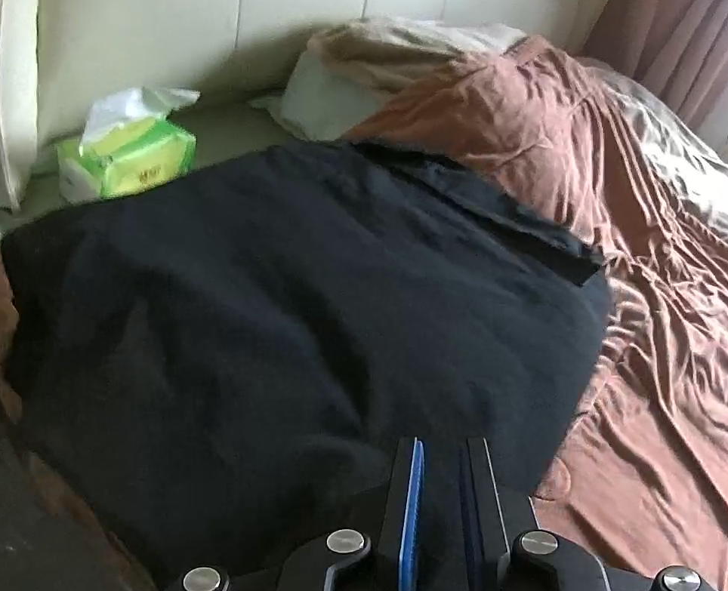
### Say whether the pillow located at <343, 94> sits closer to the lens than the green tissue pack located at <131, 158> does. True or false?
False.

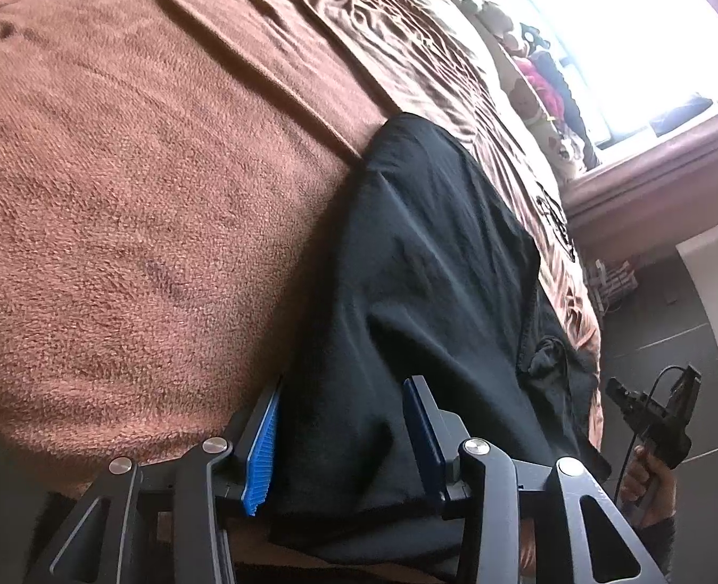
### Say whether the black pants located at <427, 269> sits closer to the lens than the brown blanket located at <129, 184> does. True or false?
False.

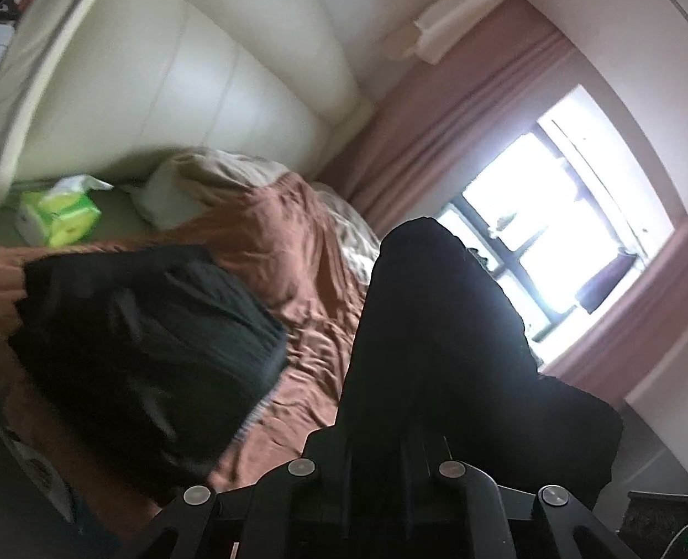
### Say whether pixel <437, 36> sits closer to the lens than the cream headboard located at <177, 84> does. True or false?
False.

